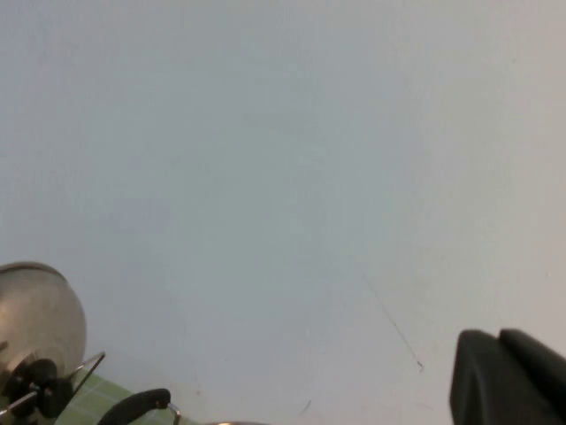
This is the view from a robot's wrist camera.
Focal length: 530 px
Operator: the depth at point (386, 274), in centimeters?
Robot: Close to 53.5 centimeters.
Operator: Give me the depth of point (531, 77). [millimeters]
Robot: It's 455 millimeters away.
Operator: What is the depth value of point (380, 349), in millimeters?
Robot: Depth: 554 millimeters.
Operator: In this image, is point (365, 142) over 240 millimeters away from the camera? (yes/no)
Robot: yes
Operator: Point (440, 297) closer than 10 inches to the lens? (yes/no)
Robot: no
